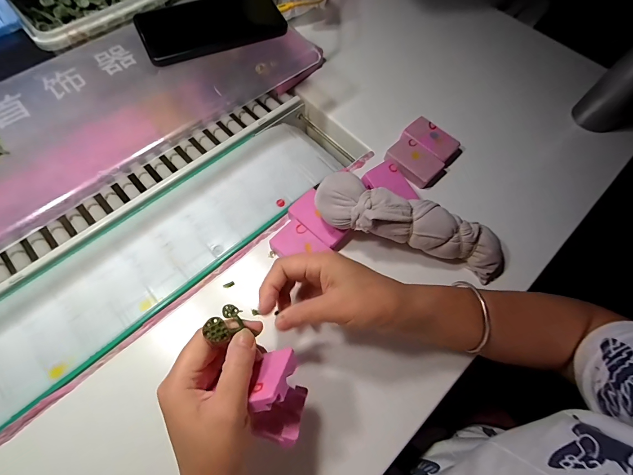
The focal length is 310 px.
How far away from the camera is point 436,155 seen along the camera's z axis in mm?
428

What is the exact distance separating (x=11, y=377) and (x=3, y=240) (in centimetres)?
13.8

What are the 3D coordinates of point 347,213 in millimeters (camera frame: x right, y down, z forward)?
(31, -25, 331)

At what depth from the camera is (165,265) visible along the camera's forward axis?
1.126ft

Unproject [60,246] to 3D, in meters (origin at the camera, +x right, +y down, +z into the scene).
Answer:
(-0.301, 0.011, 0.356)

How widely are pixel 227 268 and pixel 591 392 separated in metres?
0.366

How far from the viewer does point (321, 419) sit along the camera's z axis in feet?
0.986

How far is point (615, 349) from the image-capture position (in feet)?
0.883

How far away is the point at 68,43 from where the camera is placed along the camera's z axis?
0.331m

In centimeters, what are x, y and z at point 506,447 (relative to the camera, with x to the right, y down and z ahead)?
(14.9, 16.6, 25.0)

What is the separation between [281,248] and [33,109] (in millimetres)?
285

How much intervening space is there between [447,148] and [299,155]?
201 mm

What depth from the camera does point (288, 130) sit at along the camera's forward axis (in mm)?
447

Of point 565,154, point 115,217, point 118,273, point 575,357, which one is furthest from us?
point 565,154

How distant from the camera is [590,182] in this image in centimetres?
52.5

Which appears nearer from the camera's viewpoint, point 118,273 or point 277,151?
point 118,273

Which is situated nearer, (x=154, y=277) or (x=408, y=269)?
(x=154, y=277)

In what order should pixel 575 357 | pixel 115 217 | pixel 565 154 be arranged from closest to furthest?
1. pixel 575 357
2. pixel 115 217
3. pixel 565 154

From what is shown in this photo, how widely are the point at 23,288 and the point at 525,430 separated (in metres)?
0.497

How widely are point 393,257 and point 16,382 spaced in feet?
1.324

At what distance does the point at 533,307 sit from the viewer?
30.7 centimetres

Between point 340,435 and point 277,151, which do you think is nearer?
point 340,435

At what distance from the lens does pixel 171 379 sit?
8.46 inches
